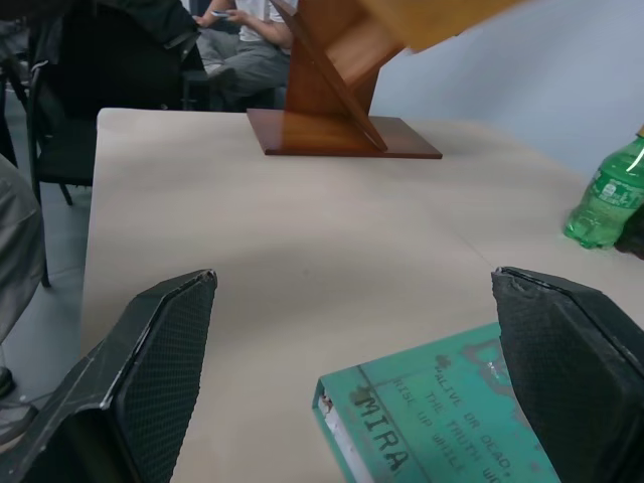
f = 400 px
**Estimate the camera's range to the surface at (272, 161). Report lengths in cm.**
54.6

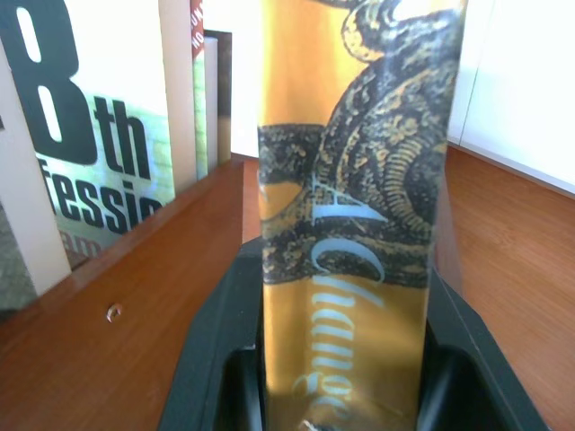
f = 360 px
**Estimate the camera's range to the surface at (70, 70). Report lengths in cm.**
17.6

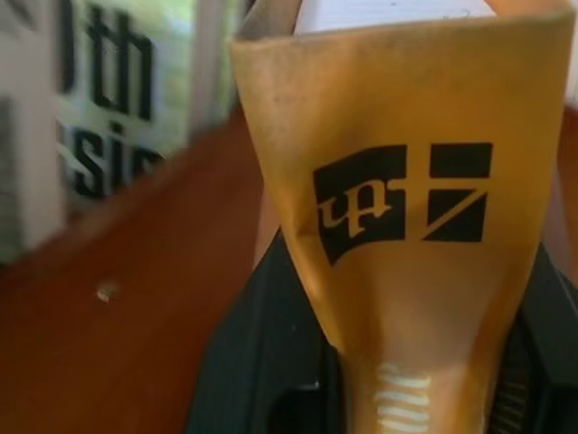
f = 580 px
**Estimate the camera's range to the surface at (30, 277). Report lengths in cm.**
14.8

